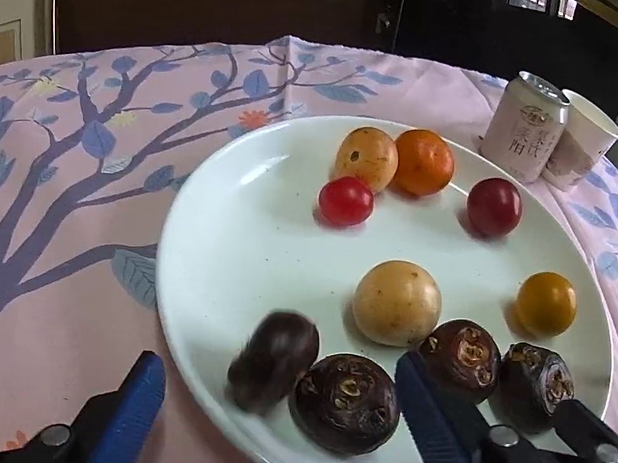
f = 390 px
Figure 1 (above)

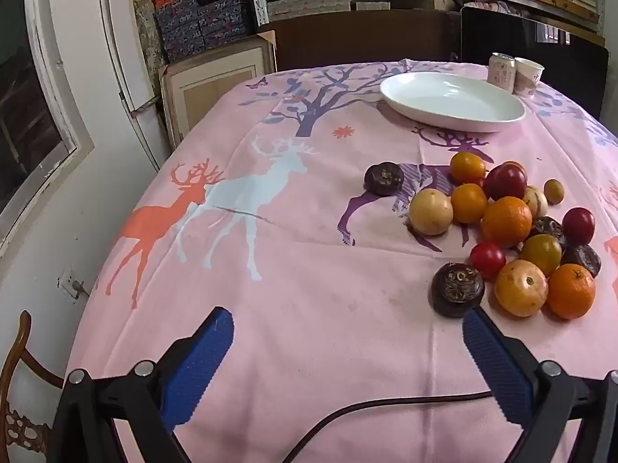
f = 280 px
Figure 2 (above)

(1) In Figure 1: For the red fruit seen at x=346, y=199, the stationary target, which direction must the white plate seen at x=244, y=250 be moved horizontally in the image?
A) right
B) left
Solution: A
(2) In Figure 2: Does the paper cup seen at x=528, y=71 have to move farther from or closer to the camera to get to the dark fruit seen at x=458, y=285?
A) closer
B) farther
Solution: A
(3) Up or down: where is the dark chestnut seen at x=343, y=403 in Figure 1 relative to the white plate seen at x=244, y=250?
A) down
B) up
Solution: A
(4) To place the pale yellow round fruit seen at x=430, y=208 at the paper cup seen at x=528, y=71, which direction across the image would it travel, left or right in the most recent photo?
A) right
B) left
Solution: A
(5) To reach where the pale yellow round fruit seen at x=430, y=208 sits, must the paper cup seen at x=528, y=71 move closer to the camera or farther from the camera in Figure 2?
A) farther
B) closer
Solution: B
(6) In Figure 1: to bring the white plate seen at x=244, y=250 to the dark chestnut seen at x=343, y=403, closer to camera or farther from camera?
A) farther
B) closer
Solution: B
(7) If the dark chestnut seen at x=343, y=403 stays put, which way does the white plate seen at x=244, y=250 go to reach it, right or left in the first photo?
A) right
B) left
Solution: A
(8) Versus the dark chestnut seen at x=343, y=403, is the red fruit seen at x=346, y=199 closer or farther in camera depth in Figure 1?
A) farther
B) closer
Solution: A
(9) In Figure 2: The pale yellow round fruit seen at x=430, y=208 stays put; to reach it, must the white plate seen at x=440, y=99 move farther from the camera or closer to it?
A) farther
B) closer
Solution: B
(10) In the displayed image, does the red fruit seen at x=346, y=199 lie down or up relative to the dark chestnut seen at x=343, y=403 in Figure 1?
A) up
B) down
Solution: A
